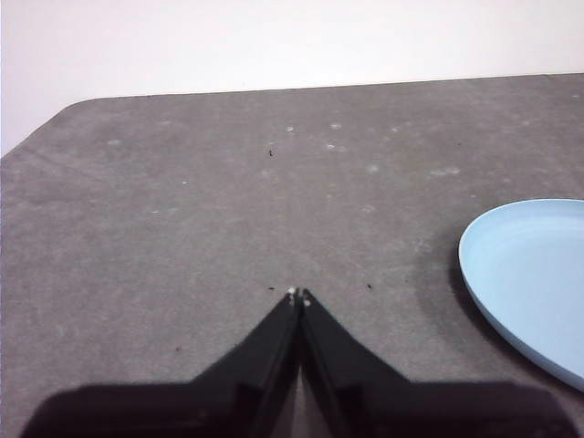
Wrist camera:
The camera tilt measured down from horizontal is 33 degrees.
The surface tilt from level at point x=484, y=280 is 14 degrees.
